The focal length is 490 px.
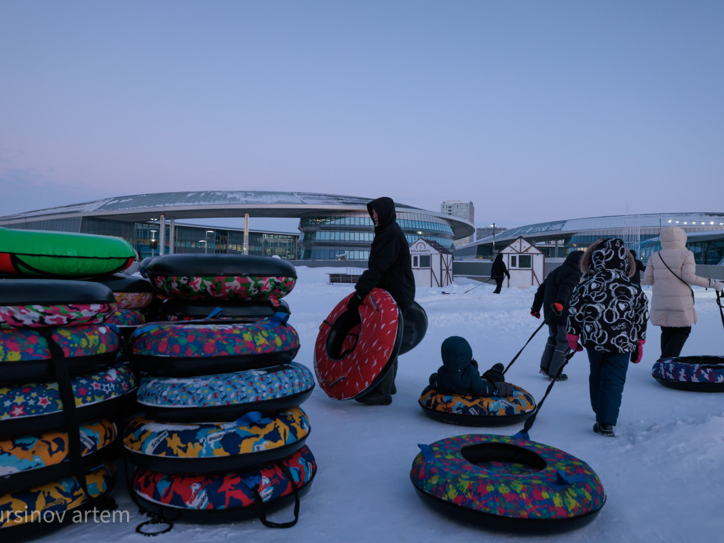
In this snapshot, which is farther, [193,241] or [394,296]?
[193,241]

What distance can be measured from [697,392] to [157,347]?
5.31 meters

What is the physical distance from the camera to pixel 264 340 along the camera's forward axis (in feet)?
9.03

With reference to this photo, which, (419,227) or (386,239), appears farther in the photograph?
(419,227)

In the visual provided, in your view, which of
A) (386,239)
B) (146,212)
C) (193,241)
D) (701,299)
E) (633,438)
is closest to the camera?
(633,438)

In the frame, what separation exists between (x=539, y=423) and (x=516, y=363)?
2899 millimetres

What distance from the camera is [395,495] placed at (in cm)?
276

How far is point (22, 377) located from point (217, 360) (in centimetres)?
87

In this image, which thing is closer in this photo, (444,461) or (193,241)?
(444,461)

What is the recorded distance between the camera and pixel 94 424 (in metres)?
2.47

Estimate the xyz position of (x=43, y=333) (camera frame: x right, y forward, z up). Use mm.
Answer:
(-1521, 2318, -296)

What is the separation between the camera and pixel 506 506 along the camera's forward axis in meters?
2.28

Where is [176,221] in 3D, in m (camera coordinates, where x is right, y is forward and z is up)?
(-27.99, 73.23, 7.51)

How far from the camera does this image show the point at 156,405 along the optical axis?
8.08ft

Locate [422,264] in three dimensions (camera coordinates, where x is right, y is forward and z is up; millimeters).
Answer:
(3213, 26103, 383)

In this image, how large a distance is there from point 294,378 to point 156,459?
0.81 meters

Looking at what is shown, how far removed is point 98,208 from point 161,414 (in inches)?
2628

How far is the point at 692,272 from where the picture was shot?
19.5 feet

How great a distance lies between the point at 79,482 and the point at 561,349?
506cm

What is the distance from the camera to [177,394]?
97.2 inches

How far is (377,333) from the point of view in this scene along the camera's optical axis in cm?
406

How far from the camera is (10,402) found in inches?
85.5

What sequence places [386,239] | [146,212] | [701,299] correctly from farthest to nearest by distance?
[146,212] > [701,299] > [386,239]
